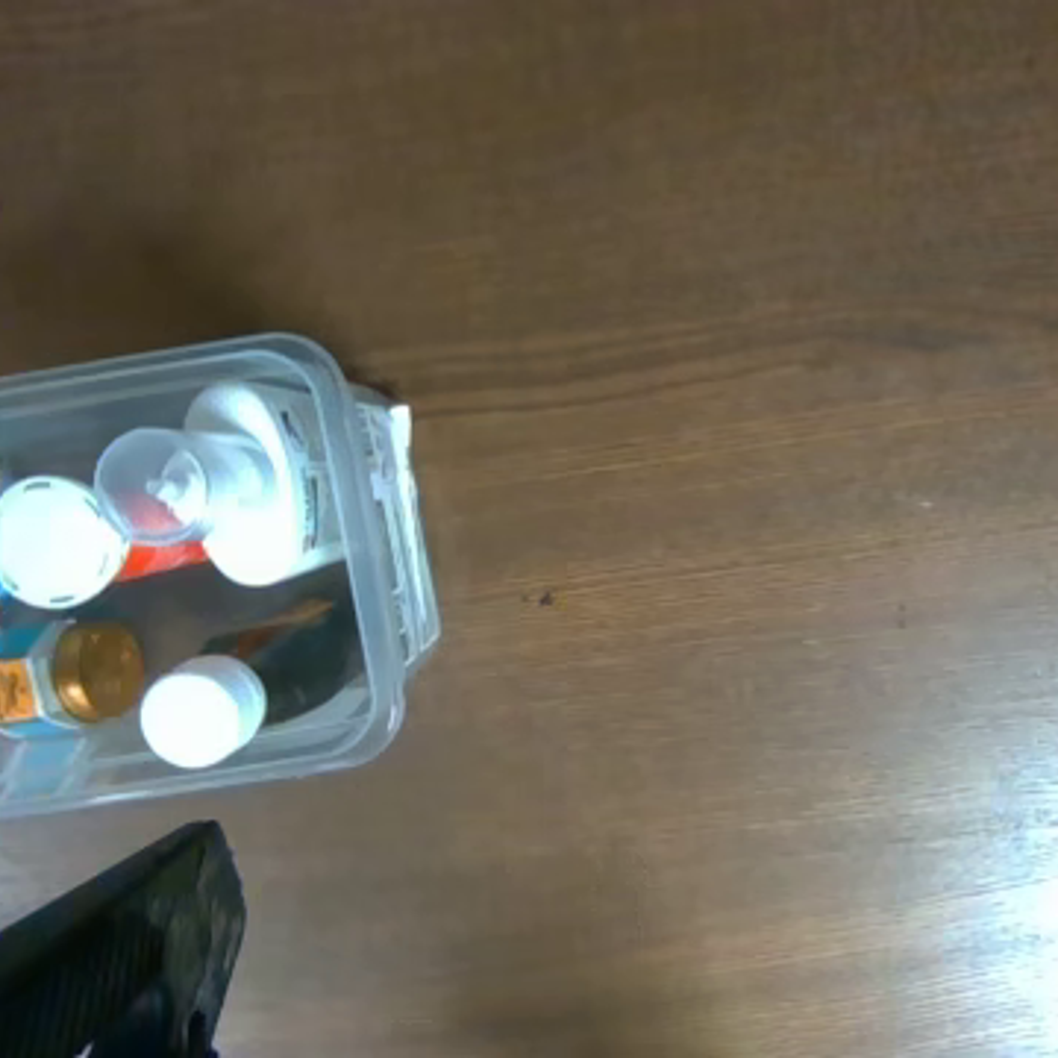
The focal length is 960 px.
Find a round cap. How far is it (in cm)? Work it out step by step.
Location: (57, 545)
Edges: (12, 489), (88, 597)
Span in the image = √((88 − 12)² + (597 − 489)²) = 132 px
Physical span ≈ 3.3 cm
Distance from the camera = focal length × physical span / span in the image = 960 × 3.3 / 132 = 24.0 cm
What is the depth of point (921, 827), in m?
0.39
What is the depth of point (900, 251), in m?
0.37
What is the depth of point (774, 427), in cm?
37.7
